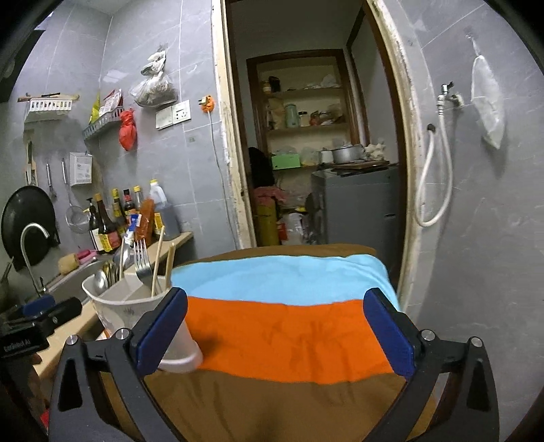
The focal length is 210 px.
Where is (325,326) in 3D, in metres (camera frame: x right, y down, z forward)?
(0.080, 0.149, 0.289)

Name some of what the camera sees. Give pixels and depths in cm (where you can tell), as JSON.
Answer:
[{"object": "cloth", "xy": [289, 333], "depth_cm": 28.5}, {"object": "hose", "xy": [450, 176]}, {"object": "caddy", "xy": [136, 306], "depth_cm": 18.8}]

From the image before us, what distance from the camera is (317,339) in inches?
10.54

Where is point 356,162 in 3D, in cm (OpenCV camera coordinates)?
(54.9, -44.2, 124.8)

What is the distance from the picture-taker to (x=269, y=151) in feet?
6.502

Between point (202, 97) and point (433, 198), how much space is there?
1.005 metres

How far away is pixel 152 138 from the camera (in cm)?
73.7

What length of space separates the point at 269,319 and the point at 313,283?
0.120 meters

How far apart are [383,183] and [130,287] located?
3.950 feet

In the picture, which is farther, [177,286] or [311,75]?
[311,75]

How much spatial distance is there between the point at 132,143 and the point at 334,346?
100.5cm

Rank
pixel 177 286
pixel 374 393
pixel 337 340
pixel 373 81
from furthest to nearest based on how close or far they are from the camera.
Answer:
1. pixel 373 81
2. pixel 177 286
3. pixel 337 340
4. pixel 374 393

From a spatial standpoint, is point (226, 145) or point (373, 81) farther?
point (373, 81)

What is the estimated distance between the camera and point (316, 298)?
0.355 metres

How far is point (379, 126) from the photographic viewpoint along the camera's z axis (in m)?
1.271

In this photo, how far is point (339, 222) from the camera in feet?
3.697

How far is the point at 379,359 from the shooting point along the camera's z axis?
210mm

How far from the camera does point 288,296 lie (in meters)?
0.367
